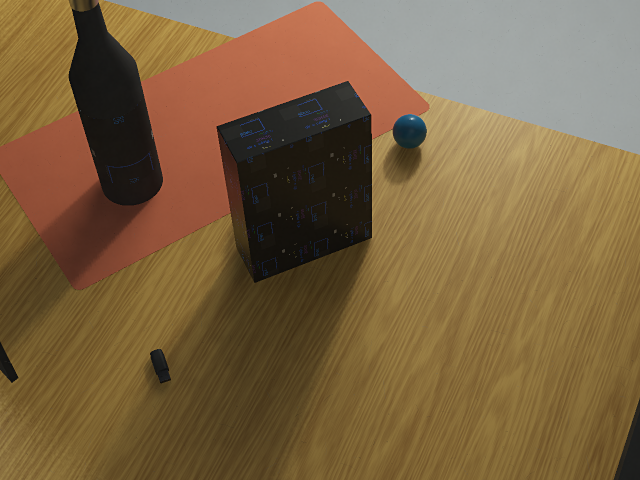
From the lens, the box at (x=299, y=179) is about 114 centimetres away.
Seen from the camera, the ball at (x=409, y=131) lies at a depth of 133 centimetres.
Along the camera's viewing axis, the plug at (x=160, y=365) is 117 centimetres out.
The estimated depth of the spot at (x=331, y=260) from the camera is 126 centimetres.
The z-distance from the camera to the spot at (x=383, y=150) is 136 centimetres.
